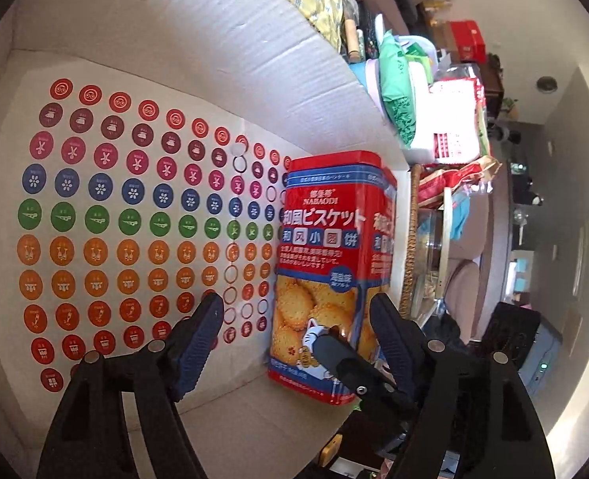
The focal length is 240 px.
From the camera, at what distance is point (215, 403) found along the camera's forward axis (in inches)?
4.95

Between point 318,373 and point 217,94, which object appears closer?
point 217,94

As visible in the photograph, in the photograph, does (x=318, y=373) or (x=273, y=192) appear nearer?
(x=318, y=373)

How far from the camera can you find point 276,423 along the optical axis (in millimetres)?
123

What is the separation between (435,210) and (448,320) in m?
1.288

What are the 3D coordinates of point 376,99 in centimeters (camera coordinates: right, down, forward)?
(9.2, -15.8, 23.1)

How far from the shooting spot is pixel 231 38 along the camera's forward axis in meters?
0.072

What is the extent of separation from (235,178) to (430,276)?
1.053 ft

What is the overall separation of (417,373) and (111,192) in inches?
5.30

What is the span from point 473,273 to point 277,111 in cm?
170.9

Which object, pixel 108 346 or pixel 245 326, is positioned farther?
pixel 245 326

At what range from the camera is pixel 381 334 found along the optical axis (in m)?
0.099

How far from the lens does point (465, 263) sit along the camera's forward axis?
133.8 centimetres

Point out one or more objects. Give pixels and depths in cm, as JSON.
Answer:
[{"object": "tin", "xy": [330, 271], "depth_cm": 14.0}]

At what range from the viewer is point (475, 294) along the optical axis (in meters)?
1.284

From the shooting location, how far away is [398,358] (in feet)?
0.262

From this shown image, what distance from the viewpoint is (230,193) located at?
0.133m

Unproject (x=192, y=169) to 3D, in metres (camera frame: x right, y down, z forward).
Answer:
(-0.052, -0.035, 0.112)
